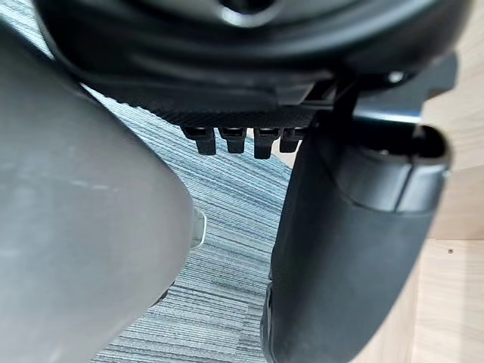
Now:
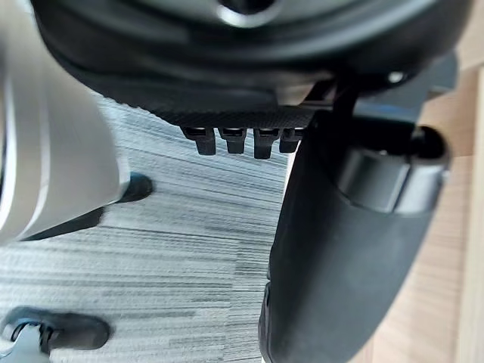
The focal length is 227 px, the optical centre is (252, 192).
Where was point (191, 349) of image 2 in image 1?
out of view
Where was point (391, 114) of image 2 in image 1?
moved
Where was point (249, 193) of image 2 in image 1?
[266, 246]
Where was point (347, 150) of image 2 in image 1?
on the gripper
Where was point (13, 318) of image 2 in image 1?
out of view
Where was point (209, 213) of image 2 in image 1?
[218, 265]
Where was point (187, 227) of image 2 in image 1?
[190, 279]
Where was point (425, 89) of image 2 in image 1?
on the gripper
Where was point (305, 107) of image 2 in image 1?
on the gripper
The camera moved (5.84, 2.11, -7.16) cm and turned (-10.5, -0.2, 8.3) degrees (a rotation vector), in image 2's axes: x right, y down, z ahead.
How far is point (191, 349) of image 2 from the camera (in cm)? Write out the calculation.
Match in image 1: out of view, so can't triangulate
Estimated depth ~ 58.5 cm
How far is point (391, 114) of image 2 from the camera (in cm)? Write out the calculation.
Match in image 1: it moved, so can't triangulate
Estimated depth ~ 5.0 cm
